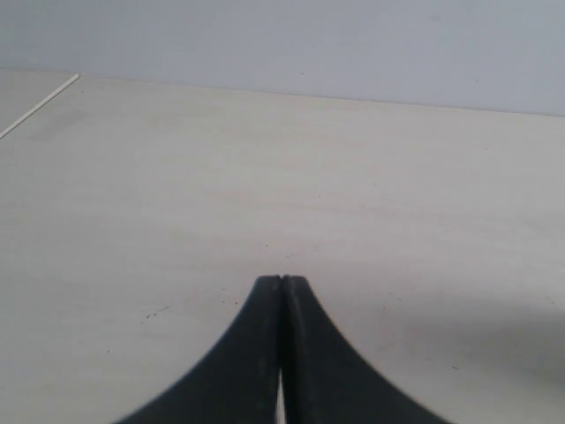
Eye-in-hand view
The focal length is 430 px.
Between the spot at column 51, row 177 and the spot at column 425, row 114, the one that lies farther from the camera is the spot at column 425, row 114.
Between the spot at column 166, row 103 and the spot at column 169, row 159, the one that lies farther from the camera is the spot at column 166, row 103.
Between the spot at column 233, row 165 and the spot at column 305, row 332, the one that lies farther from the camera is the spot at column 233, row 165.
The estimated distance from the spot at column 51, row 177 to the spot at column 169, row 159 is twelve centimetres.
The spot at column 335, row 131 and the spot at column 425, row 114 are fifteen centimetres apart.
The camera sees the spot at column 335, row 131 at a depth of fifty-seven centimetres.
